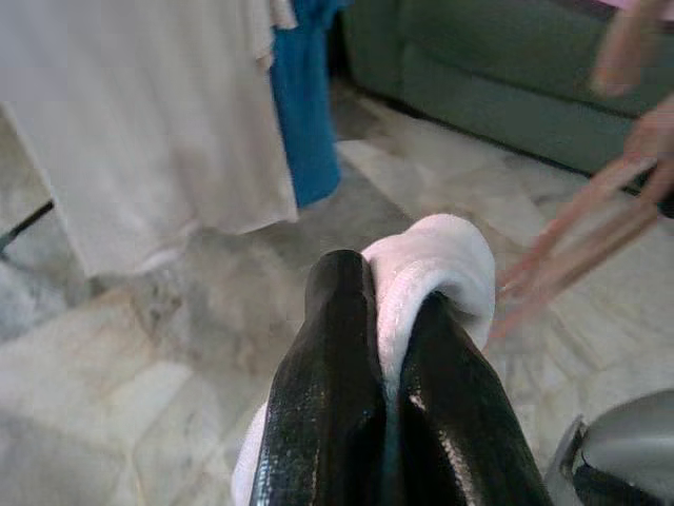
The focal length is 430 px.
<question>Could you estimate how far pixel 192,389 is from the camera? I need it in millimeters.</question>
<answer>766</answer>
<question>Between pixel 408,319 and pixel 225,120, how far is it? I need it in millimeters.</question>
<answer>708</answer>
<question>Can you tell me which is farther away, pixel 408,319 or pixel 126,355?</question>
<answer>pixel 126,355</answer>
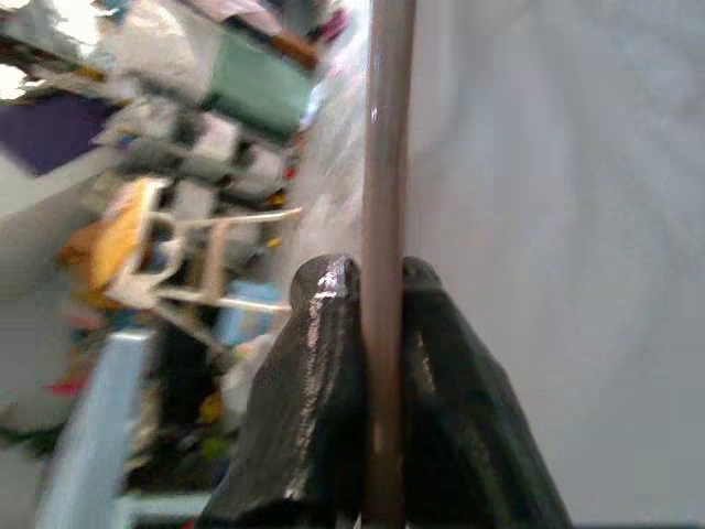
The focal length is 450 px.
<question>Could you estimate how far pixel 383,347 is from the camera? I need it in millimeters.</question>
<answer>64</answer>
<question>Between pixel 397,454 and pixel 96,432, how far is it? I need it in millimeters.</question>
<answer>583</answer>
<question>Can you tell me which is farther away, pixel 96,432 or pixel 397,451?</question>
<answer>pixel 96,432</answer>
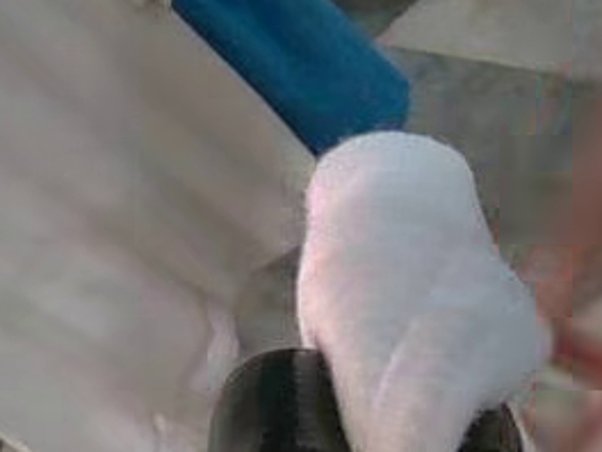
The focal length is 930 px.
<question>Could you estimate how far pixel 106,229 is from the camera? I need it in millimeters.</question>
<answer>738</answer>
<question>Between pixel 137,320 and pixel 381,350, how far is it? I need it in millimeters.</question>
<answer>727</answer>
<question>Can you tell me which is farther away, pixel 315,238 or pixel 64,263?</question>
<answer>pixel 64,263</answer>
